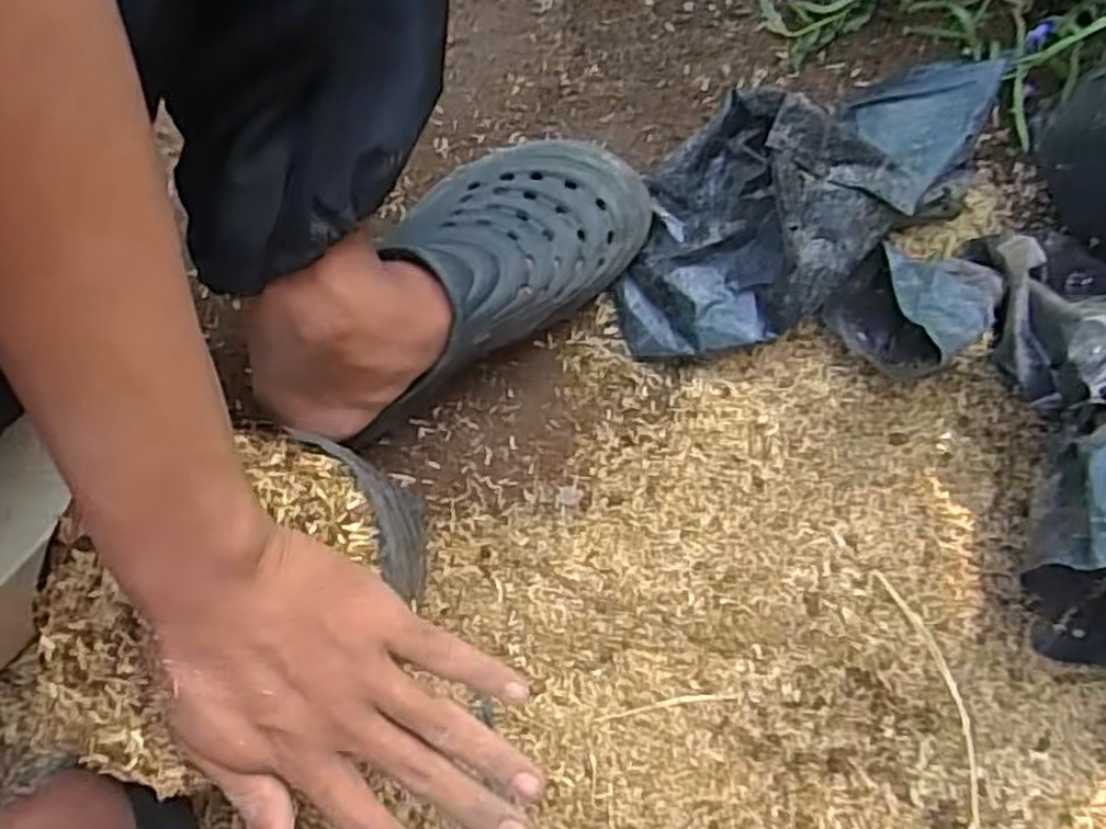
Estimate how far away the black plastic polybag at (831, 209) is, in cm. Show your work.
Edges: (614, 289), (990, 291)
Real size ≈ 23.0 cm
Size in pixels = √((990 - 614)² + (291 - 289)²) = 376 px
Focal length ≈ 840 px
Distance from the camera = focal length · real size / size in pixels = 840 · 23.0 / 376 = 51.4 cm
